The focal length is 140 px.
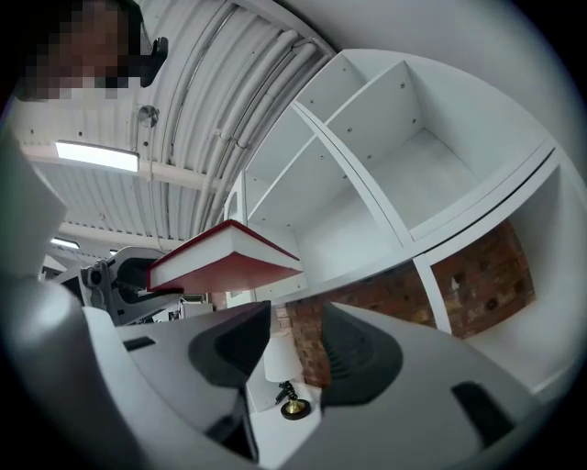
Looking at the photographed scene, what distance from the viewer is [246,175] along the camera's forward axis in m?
0.666

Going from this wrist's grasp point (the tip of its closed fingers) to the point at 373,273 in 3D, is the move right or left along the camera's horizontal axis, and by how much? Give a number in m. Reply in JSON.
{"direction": "right", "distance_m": 0.113}

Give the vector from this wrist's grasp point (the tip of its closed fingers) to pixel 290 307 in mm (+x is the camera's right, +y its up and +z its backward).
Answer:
(-21, -365, -624)

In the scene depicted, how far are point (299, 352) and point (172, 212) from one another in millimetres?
2886

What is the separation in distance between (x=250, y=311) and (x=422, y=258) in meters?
0.188

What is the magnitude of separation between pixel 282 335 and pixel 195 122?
6.482 feet

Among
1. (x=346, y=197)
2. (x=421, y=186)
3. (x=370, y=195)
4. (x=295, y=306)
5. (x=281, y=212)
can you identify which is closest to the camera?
(x=370, y=195)

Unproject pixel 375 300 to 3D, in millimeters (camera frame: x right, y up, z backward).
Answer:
(277, -230, -414)

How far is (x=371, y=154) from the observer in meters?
0.367

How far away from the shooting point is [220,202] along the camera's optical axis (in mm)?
1640

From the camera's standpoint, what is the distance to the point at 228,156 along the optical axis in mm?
1435

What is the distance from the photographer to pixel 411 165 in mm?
321

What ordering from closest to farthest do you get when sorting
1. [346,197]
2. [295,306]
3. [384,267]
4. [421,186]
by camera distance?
1. [384,267]
2. [421,186]
3. [346,197]
4. [295,306]

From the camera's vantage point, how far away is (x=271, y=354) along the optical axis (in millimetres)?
438

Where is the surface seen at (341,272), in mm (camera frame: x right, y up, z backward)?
(162, -133, -463)

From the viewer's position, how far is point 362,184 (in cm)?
19.9

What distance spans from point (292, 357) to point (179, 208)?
9.047 feet

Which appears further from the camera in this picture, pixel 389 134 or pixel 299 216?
pixel 299 216

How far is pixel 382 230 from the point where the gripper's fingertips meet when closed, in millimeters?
153

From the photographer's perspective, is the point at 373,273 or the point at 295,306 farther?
the point at 295,306

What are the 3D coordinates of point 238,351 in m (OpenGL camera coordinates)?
(-0.035, -0.071, -0.066)

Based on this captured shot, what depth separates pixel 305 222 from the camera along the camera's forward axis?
0.627 m

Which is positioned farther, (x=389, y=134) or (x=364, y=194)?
(x=389, y=134)

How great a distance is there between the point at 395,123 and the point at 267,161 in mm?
565

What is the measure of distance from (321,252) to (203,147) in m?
1.799

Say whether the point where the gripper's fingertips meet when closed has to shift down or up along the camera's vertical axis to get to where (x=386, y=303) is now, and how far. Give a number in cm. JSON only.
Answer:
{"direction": "down", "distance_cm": 17.7}

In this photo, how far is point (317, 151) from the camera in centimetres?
33.3
